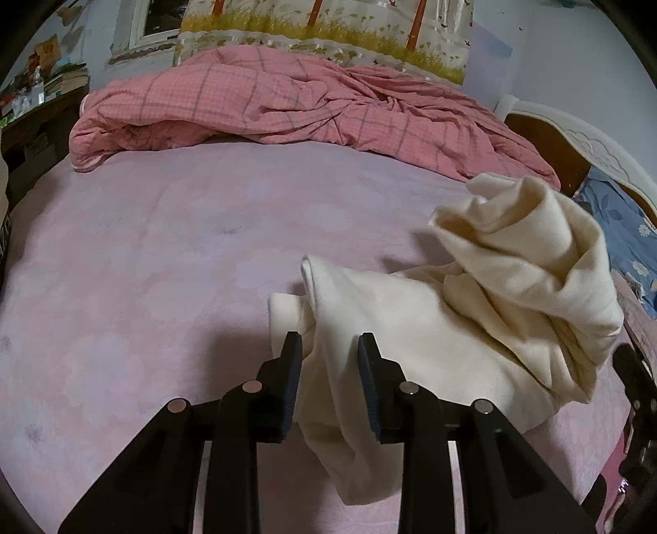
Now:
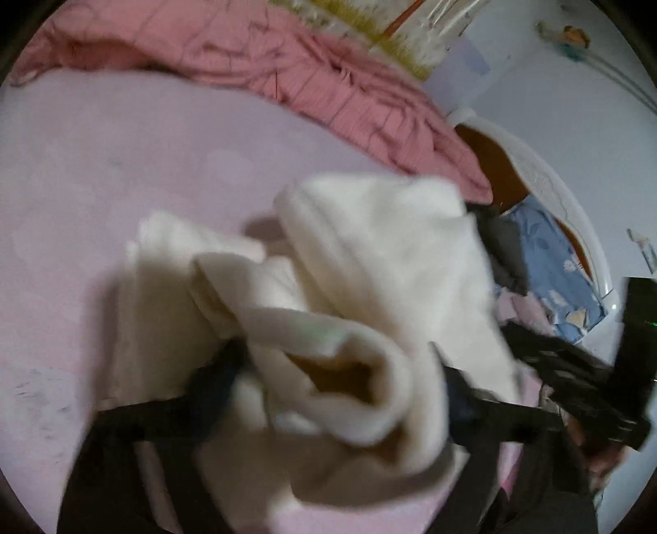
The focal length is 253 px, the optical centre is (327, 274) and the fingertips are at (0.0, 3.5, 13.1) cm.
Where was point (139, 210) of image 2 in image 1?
[262, 268]
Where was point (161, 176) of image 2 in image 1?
[272, 236]
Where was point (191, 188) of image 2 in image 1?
[302, 242]
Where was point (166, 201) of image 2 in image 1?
[285, 257]
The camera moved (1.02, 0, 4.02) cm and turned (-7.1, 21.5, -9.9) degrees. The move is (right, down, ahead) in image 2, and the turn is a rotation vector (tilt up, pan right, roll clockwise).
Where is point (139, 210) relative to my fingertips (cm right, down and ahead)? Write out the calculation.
In image 1: (262, 268)
Lens distortion: too large to triangulate
Depth by eye ≈ 15.5 cm
Right of the camera ≈ -14.9 cm
Down from the camera ≈ -5.0 cm
From the fingertips = (right, down, depth) - fingertips = (-14.9, -5.0, 15.5) - (0.0, 3.5, 13.1) = (-14.9, -8.5, 2.4) cm
Would closing now pinch that exact spot? no
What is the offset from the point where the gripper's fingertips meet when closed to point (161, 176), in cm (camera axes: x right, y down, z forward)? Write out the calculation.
In image 1: (272, 236)
Lens distortion: too large to triangulate
Depth by eye ≈ 18.6 cm
Right of the camera ≈ -15.4 cm
Down from the camera ≈ -9.1 cm
From the fingertips = (right, down, depth) - fingertips = (-15.4, -9.1, 18.6) - (0.0, 3.5, 13.1) = (-15.4, -12.6, 5.5) cm
Would closing now pinch that exact spot? no
